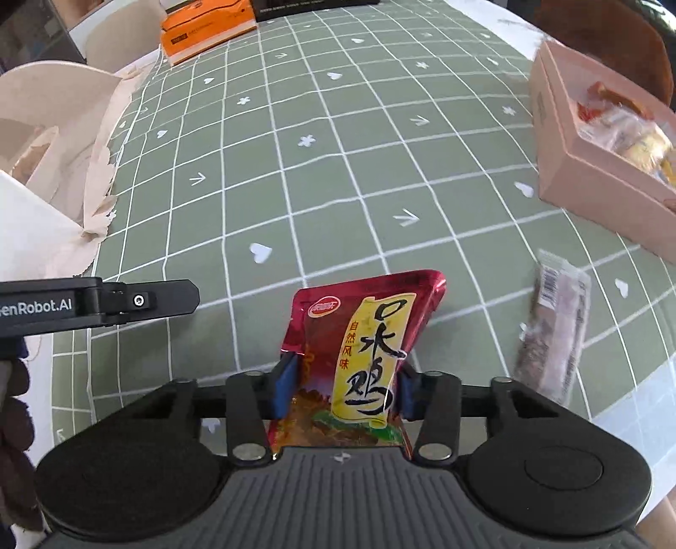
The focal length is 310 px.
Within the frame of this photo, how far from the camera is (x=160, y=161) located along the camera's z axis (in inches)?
10.30

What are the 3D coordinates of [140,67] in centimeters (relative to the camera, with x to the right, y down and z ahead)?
(-39.8, -43.1, 41.4)

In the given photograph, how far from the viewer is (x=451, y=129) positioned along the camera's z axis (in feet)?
0.783

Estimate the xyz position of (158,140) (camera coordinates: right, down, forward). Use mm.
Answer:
(-202, -160, 279)

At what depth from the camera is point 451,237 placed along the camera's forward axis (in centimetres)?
19.7

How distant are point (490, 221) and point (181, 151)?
28.3cm

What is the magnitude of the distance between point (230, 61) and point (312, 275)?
0.359 m

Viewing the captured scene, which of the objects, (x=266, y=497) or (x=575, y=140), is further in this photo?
(x=575, y=140)

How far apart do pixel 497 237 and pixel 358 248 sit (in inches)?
3.75

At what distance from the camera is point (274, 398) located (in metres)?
0.089

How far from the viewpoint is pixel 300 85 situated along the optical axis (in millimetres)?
283

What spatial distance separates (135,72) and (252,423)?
65.3 cm

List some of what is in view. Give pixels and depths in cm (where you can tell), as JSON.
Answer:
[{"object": "orange box", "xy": [207, 25]}, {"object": "open pink box", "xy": [592, 186], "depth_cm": 16.4}, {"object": "red snack packet", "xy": [372, 320], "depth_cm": 11.2}, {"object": "brown wrapped bar", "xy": [554, 333], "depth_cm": 16.5}, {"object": "green gridded cloth", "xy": [338, 168], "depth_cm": 22.9}]

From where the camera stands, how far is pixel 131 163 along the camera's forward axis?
271mm

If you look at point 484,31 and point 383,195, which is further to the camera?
point 484,31

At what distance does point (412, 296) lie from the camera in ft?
0.372

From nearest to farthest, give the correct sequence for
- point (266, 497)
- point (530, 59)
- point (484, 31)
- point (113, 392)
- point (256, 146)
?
point (266, 497), point (113, 392), point (256, 146), point (530, 59), point (484, 31)

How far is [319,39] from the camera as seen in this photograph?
0.332 metres
